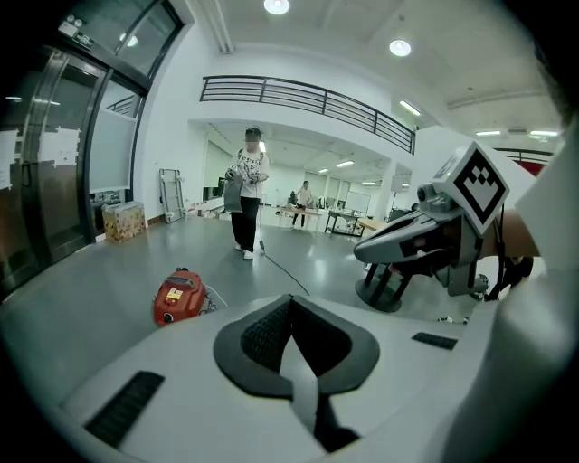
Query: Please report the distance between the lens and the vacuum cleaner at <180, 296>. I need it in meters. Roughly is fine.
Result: 0.5
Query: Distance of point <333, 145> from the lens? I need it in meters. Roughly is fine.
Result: 3.3
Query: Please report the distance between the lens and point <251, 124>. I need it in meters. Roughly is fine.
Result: 2.7
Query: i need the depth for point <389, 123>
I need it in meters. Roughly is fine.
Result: 2.8
